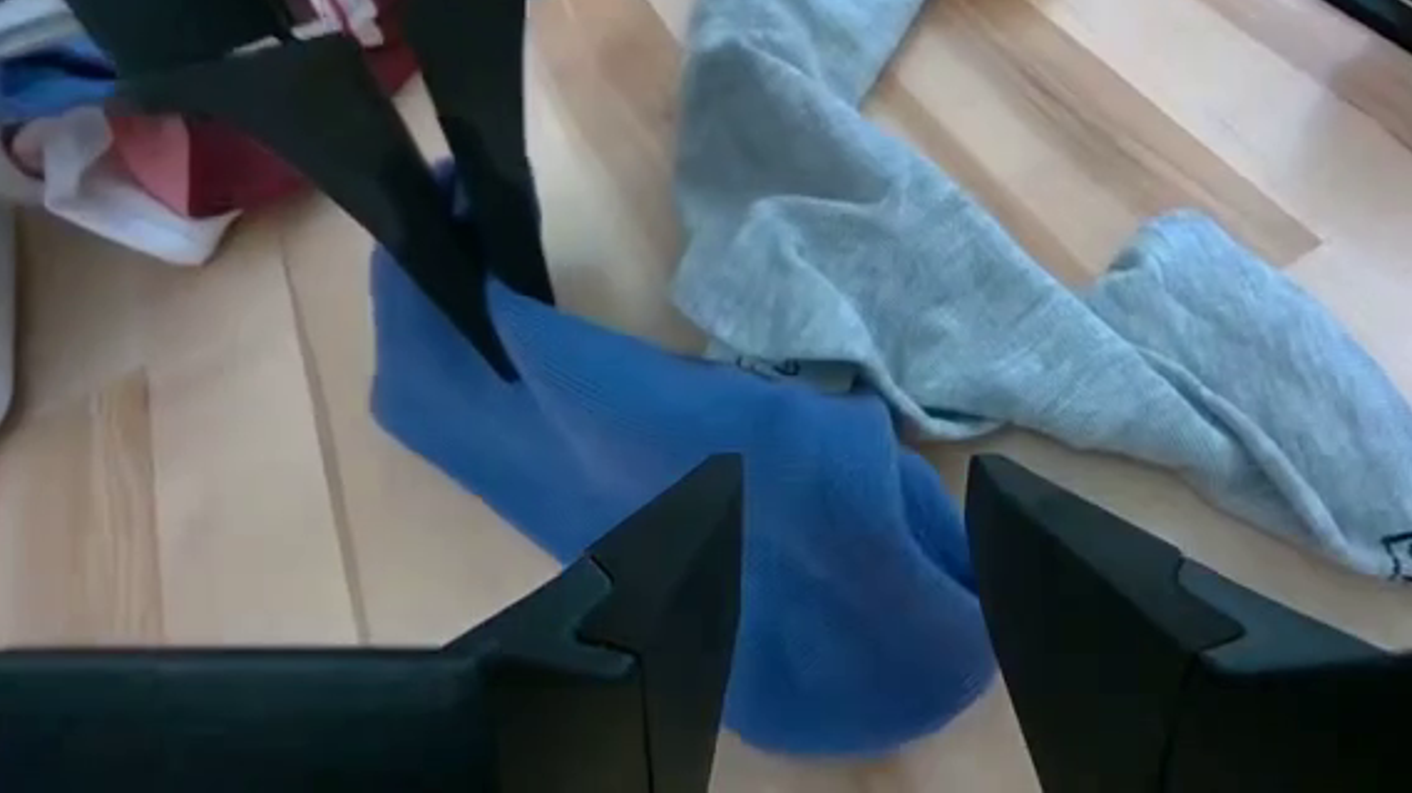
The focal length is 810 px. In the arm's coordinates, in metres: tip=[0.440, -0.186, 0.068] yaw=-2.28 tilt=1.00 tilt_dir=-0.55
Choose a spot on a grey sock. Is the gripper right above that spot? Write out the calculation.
Grey sock: at (983, 324)
Where the gripper would land: (886, 553)
Offset right in the image ≈ 0.021 m
Offset up in the image ≈ 0.051 m
Image right, in the arm's axes = (cos(yaw), sin(yaw)) = (cos(-2.28), sin(-2.28)) = (-0.651, -0.759)
Image up, in the arm's axes = (-sin(yaw), cos(yaw)) = (0.759, -0.651)
Move = offset right · image right + offset up · image up = 0.021 · (-0.651, -0.759) + 0.051 · (0.759, -0.651) = (0.025, -0.049) m
Target = tip + move = (0.440, -0.186) + (0.025, -0.049) = (0.465, -0.235) m
Distance to move = √(0.025² + (-0.049)²) = 0.055 m
Lined up (within 0.02 m)? 0.055 ≥ 0.02, so no
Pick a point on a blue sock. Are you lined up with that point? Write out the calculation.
Blue sock: at (794, 533)
Where the gripper would land: (886, 553)
Offset right in the image ≈ -0.015 m
Offset up in the image ≈ 0.005 m
Image right, in the arm's axes = (cos(yaw), sin(yaw)) = (cos(-2.28), sin(-2.28)) = (-0.651, -0.759)
Image up, in the arm's axes = (-sin(yaw), cos(yaw)) = (0.759, -0.651)
Move = offset right · image right + offset up · image up = -0.015 · (-0.651, -0.759) + 0.005 · (0.759, -0.651) = (0.014, 0.008) m
Target = tip + move = (0.440, -0.186) + (0.014, 0.008) = (0.454, -0.178) m
Distance to move = √(0.014² + 0.008²) = 0.016 m
Lined up (within 0.02 m)? 0.016 < 0.02, so yes
